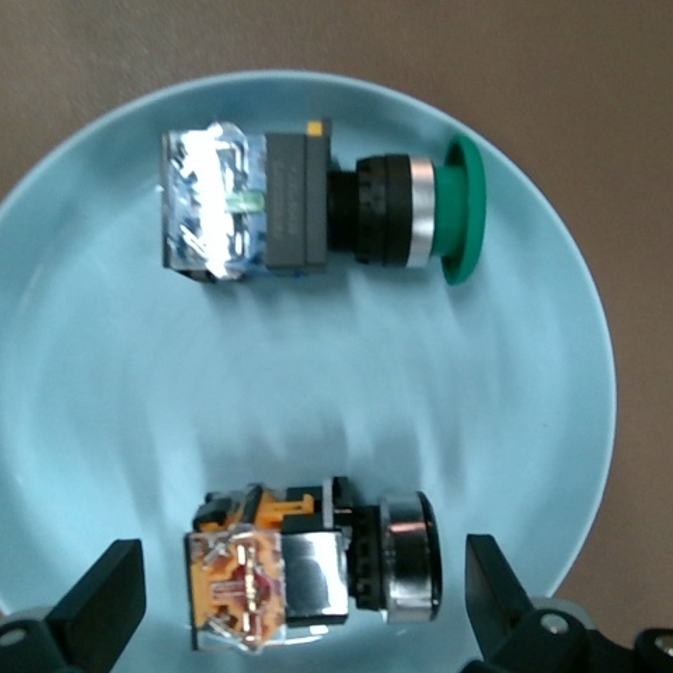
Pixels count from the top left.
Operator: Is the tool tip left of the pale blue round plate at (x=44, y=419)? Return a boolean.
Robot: false
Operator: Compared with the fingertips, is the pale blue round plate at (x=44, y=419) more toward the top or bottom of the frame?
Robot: top
